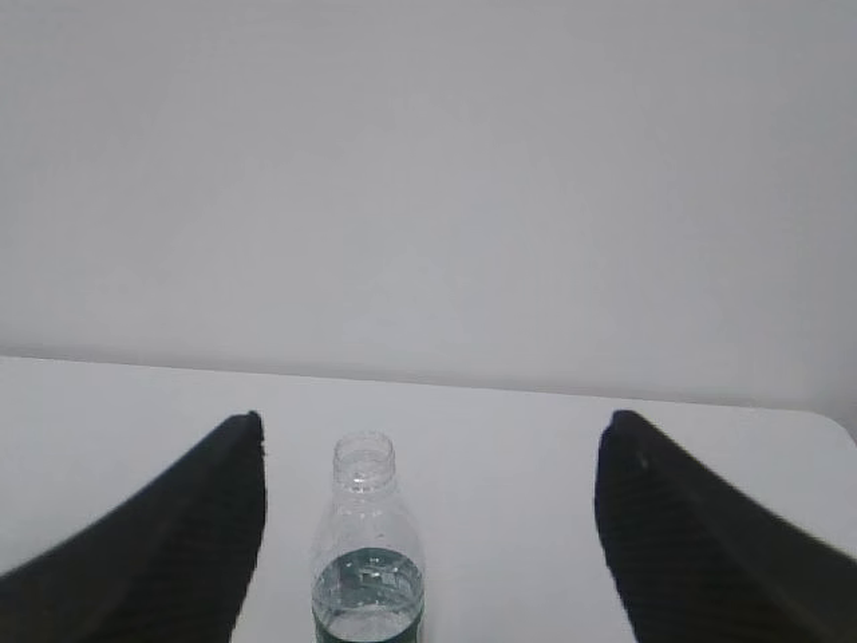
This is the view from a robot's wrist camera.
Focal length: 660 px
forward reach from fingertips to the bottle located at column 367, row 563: 134 mm
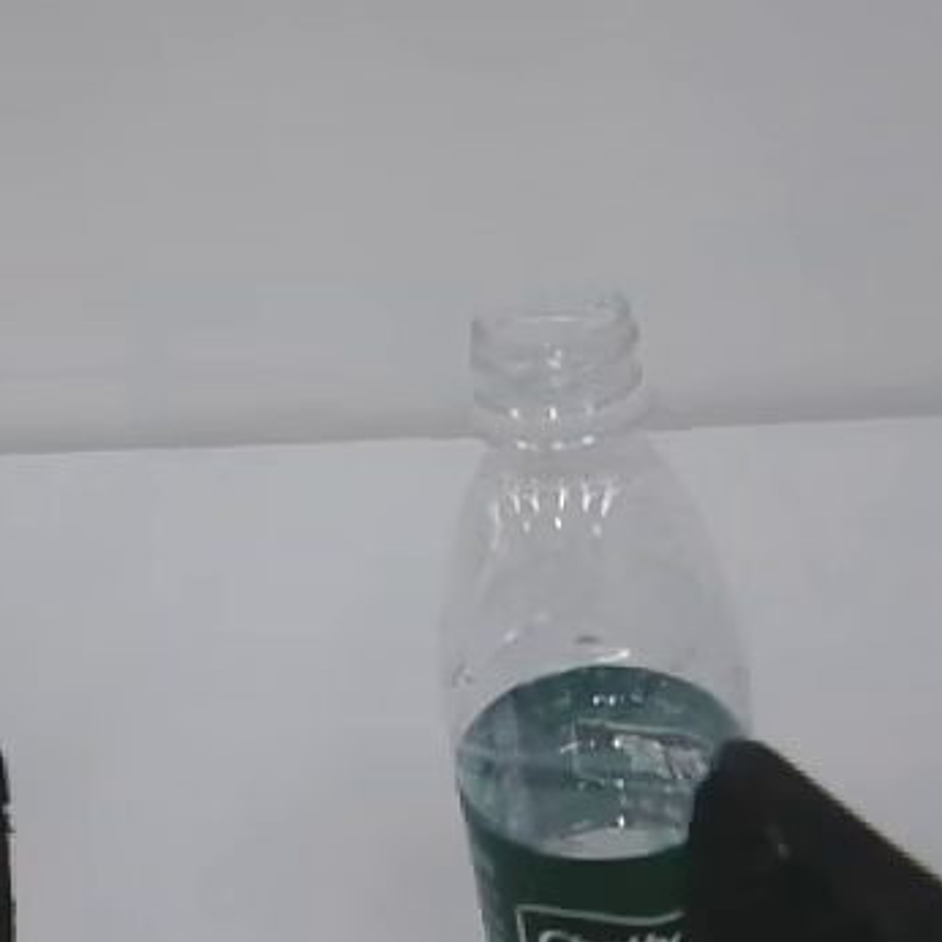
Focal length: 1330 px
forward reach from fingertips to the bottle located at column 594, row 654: 107 mm
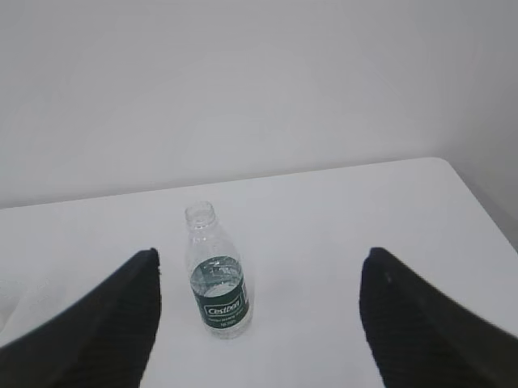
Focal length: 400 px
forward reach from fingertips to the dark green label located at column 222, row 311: 236 mm
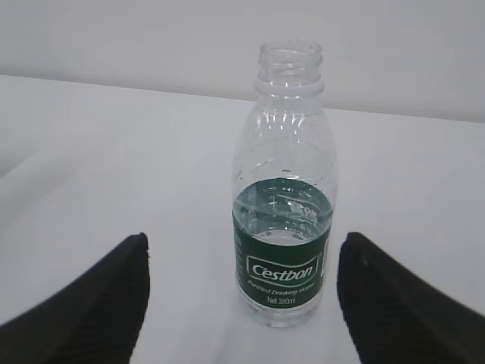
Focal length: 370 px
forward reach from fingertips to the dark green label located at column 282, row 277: 67 mm
